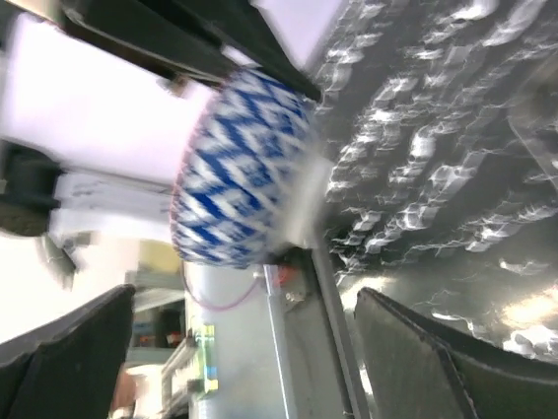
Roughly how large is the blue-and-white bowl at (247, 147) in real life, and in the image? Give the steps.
Physical size: about 9.7 cm
Opposite edges: (210, 263), (270, 77)
Size in the image = sqrt((270 - 210)^2 + (263 - 77)^2) = 195 px
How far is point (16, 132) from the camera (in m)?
0.739
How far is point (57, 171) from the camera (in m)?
0.458
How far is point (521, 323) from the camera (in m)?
0.291
